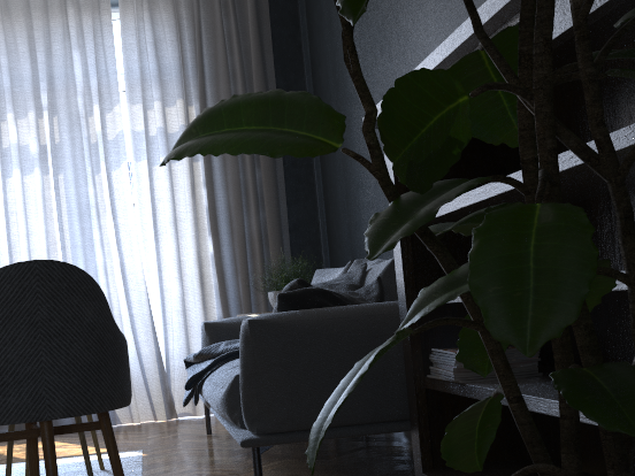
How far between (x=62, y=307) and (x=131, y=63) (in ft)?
12.4

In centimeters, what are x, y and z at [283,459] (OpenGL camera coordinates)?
(-14, -90, -412)

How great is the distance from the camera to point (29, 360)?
2791mm

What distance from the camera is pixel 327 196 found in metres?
6.36

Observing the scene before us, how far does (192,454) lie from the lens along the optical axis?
14.7ft

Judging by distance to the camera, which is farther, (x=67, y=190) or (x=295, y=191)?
(x=295, y=191)

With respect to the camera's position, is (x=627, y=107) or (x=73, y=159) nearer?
(x=627, y=107)

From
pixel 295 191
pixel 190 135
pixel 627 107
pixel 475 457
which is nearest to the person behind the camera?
pixel 190 135

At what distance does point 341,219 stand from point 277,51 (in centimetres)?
137

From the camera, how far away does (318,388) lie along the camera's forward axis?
3.11 metres

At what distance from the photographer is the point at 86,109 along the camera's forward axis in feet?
20.5

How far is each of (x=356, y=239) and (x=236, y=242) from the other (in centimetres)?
101

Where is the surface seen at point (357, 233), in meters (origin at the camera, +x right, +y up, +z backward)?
(0.21, 0.02, -5.61)

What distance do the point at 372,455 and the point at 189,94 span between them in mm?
3099

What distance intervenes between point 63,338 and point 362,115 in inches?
108

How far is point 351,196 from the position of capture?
5.68m

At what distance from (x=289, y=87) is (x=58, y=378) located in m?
4.15

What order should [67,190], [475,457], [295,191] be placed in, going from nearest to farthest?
[475,457]
[67,190]
[295,191]

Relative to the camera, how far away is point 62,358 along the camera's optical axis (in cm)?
283

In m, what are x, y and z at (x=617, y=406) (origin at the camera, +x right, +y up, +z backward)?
(0.24, -0.14, -0.86)

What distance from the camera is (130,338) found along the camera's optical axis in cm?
620

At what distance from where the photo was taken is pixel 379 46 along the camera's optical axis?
483cm
